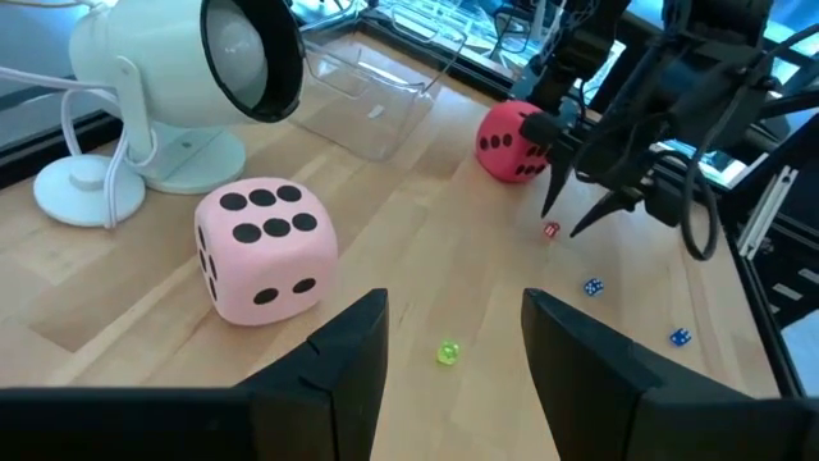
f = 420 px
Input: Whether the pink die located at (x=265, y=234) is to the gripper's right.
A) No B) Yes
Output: A
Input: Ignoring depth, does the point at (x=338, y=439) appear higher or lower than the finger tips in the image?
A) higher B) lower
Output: B
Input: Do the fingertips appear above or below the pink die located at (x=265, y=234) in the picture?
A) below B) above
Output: A
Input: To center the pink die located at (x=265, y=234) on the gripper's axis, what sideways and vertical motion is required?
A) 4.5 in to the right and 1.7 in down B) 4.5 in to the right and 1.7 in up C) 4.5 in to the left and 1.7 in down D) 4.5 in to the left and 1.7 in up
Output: C
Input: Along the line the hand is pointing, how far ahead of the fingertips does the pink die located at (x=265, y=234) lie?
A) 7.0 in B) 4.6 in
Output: A
